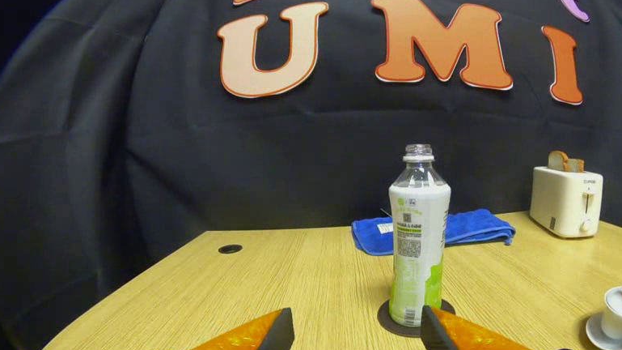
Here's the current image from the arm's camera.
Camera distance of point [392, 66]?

54.9 centimetres

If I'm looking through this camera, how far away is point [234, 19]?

61.8 centimetres

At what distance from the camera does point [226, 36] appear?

62.2 centimetres

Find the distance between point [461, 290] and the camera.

25.9 centimetres

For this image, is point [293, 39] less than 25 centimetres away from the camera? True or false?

False

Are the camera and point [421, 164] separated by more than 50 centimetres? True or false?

False

